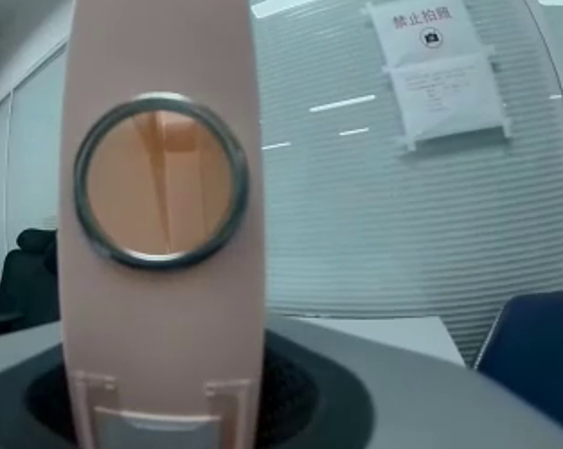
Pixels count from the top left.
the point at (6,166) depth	58.6 inches.
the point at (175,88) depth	2.0 inches.
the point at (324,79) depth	34.3 inches.
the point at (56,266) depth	35.8 inches.
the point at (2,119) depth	59.8 inches.
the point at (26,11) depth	55.2 inches.
